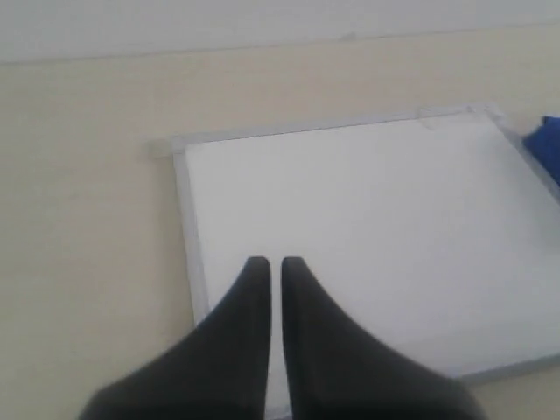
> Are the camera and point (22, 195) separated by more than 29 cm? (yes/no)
yes
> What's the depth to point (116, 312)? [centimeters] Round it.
36 cm
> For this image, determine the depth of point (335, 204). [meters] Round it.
0.46 m
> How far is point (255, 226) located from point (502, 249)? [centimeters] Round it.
25 cm
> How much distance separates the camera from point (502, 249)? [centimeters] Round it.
45 cm
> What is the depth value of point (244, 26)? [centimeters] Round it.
60 cm
